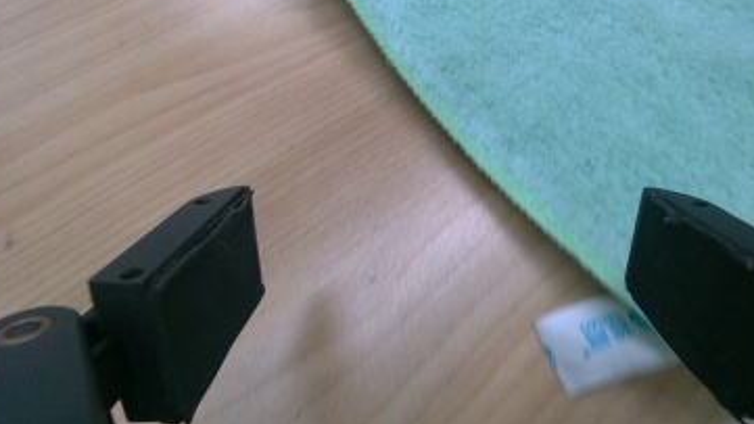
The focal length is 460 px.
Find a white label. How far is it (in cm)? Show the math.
Location: (600, 343)
Edges: (591, 299), (618, 379)
Size in pixels = sqrt((618 - 591)**2 + (379 - 299)**2) = 84 px
Physical size ~ 2.1 cm
Distance = focal length * physical size / size in pixels = 460 * 2.1 / 84 = 11.5 cm
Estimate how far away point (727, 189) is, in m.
0.135
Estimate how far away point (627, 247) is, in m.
0.131
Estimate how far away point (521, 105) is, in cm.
15.2
